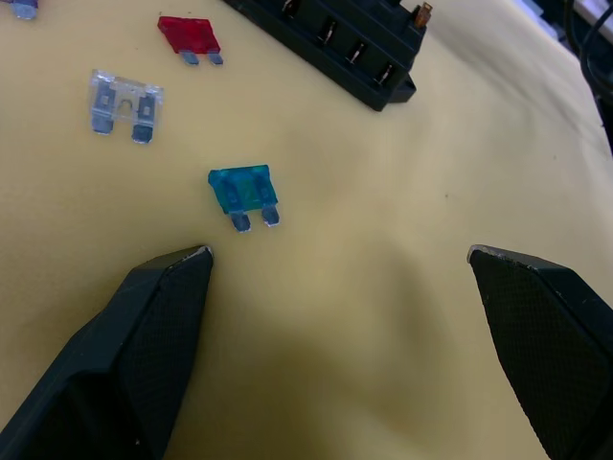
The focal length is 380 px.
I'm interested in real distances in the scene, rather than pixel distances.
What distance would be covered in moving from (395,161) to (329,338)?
85 mm

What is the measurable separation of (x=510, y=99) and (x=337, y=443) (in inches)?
9.76

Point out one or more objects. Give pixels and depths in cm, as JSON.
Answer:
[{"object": "teal fuse", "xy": [244, 190], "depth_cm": 10.9}, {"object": "grey fuse", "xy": [126, 101], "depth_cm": 10.7}, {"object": "red fuse", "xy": [190, 35], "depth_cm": 13.3}]

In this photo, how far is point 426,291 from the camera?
4.62 inches

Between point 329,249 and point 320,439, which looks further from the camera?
point 329,249

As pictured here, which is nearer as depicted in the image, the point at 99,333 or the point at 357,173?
the point at 99,333

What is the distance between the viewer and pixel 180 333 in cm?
7.7

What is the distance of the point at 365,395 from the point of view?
0.097m

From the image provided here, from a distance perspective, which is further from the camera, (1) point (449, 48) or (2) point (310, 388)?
(1) point (449, 48)

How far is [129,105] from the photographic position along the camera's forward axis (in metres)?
0.107

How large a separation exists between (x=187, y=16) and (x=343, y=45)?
64 mm

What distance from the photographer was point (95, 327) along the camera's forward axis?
6.3 cm

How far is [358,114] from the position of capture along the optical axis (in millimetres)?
166

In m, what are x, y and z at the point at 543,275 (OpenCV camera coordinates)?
(0.047, 0.010, 0.073)

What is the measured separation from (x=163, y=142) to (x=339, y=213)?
5.6 cm

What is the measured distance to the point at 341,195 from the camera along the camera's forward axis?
0.406 feet

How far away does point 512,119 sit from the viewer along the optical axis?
23.5cm

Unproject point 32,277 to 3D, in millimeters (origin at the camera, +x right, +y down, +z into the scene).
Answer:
(-57, 11, 78)
